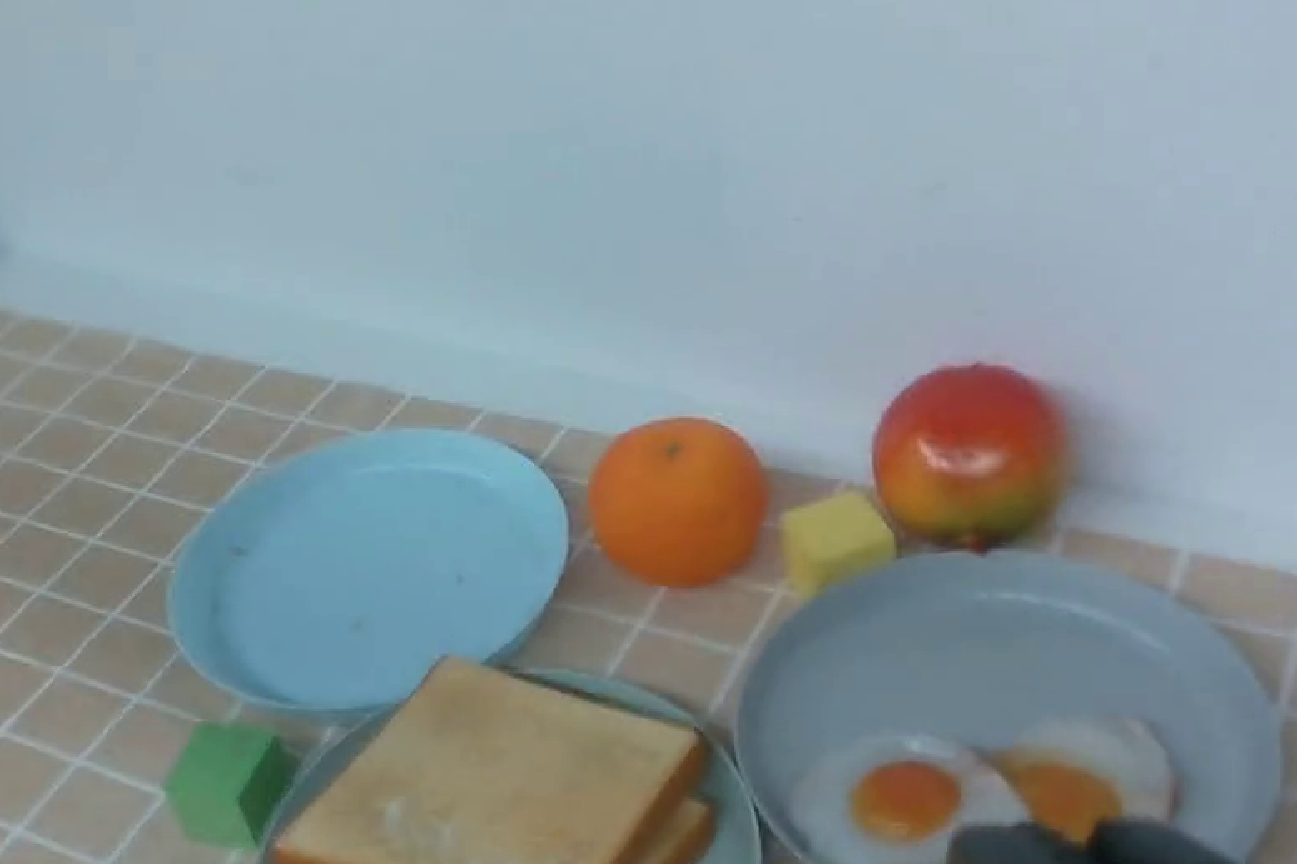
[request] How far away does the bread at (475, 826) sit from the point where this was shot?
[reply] 53.0 centimetres
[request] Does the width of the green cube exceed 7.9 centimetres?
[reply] no
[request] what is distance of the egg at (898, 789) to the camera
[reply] 54.3 centimetres
